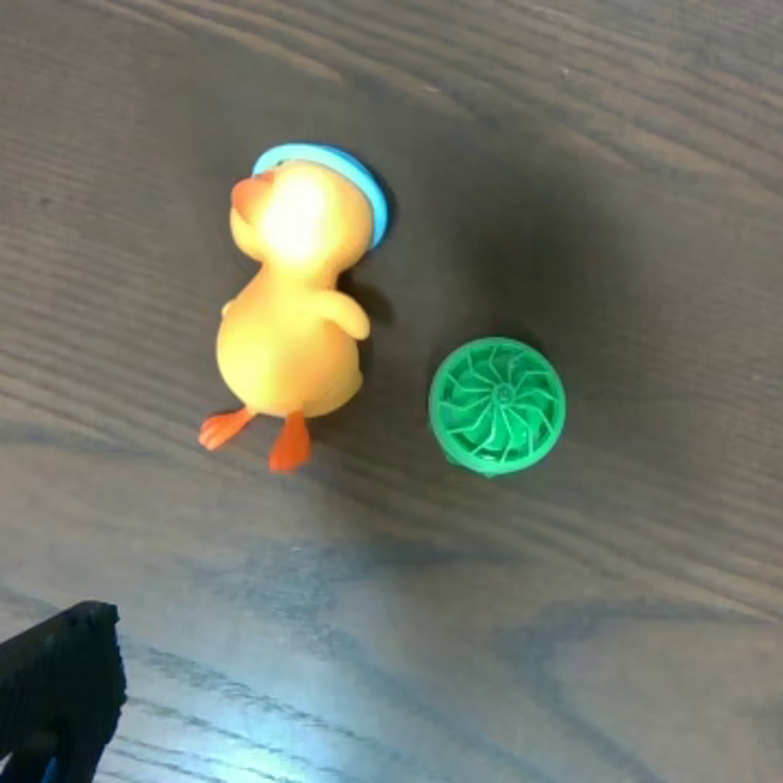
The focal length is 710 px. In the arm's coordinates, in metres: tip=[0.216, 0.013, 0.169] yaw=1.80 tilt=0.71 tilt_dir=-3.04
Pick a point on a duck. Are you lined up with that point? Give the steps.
Duck: at (309, 218)
Spot straight below the gripper: (393, 594)
Error right in the image: about -0.034 m
Error up in the image: about 0.131 m
Image right, in the arm's axes = (cos(yaw), sin(yaw)) = (cos(1.80), sin(1.80)) = (-0.227, 0.974)
Image up, in the arm's axes = (-sin(yaw), cos(yaw)) = (-0.974, -0.227)
Move = error right * image right + error up * image up = -0.034 * (-0.227, 0.974) + 0.131 * (-0.974, -0.227) = (-0.120, -0.063) m
Target = tip + move = (0.216, 0.013) + (-0.120, -0.063) = (0.096, -0.050) m
Distance to move = sqrt((-0.120)^2 + (-0.063)^2) = 0.136 m
Lined up (within 0.02 m)? 0.136 >= 0.02, so no
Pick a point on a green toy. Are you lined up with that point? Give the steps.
Green toy: at (494, 392)
Spot straight below the gripper: (393, 594)
Error right in the image: about 0.035 m
Error up in the image: about 0.073 m
Image right, in the arm's axes = (cos(yaw), sin(yaw)) = (cos(1.80), sin(1.80)) = (-0.227, 0.974)
Image up, in the arm's axes = (-sin(yaw), cos(yaw)) = (-0.974, -0.227)
Move = error right * image right + error up * image up = 0.035 * (-0.227, 0.974) + 0.073 * (-0.974, -0.227) = (-0.079, 0.018) m
Target = tip + move = (0.216, 0.013) + (-0.079, 0.018) = (0.137, 0.031) m
Distance to move = sqrt((-0.079)^2 + 0.018^2) = 0.081 m
Lined up (within 0.02 m)? 0.081 >= 0.02, so no
